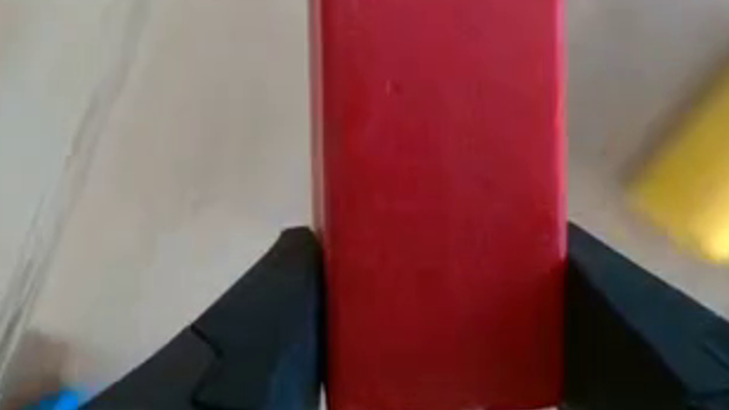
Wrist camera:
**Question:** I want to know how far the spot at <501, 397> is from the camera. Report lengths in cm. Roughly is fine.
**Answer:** 9 centimetres

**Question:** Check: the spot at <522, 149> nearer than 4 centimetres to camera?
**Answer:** No

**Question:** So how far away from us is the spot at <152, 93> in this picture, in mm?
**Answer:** 190 millimetres

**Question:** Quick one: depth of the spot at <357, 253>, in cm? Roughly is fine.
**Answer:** 9 centimetres

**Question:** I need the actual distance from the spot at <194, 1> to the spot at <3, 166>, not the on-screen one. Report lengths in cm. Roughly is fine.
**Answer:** 6 centimetres

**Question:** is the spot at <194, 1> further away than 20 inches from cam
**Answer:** No

